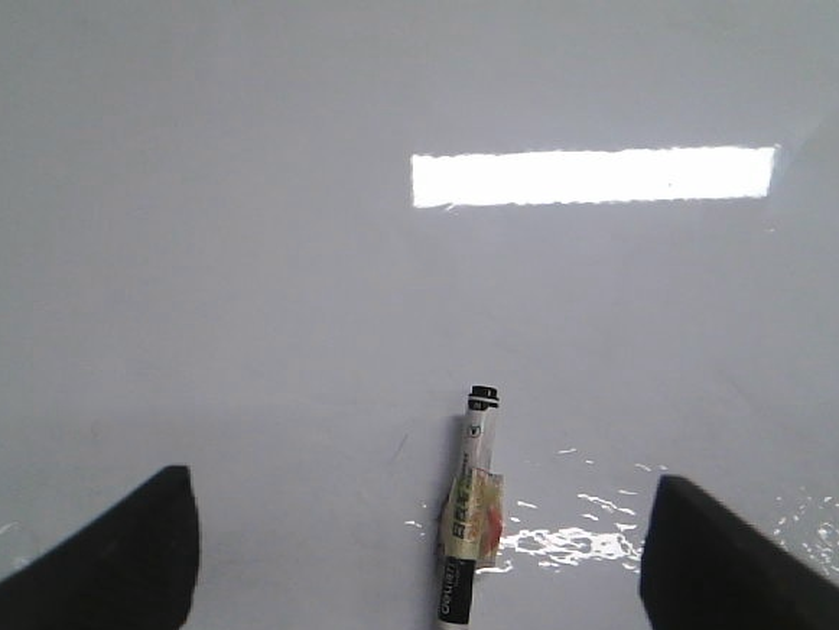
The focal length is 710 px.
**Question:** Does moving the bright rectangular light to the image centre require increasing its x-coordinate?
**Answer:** no

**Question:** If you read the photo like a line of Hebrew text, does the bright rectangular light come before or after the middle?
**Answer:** before

